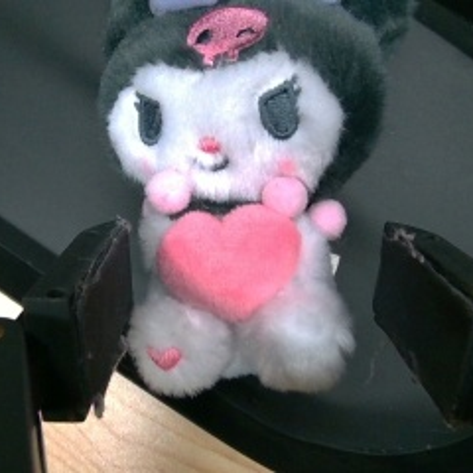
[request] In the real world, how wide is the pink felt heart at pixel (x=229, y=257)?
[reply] Around 2.8 cm.
